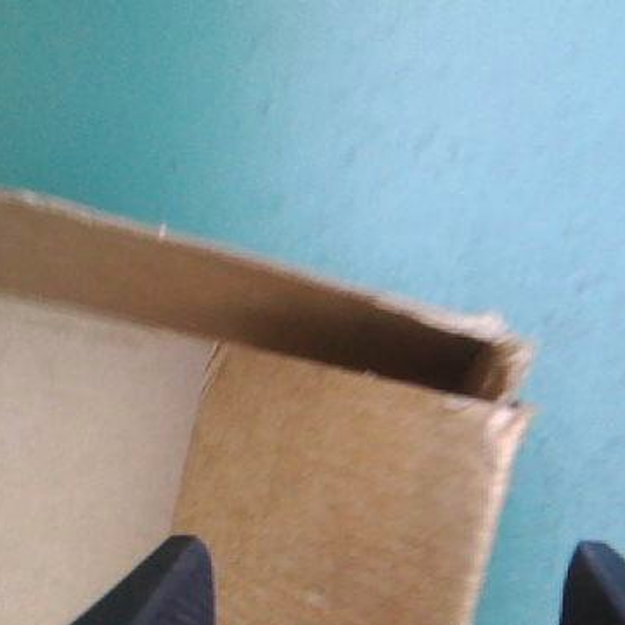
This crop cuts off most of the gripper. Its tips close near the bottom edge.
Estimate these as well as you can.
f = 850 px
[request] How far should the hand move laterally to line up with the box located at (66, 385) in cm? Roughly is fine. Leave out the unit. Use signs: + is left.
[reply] 10
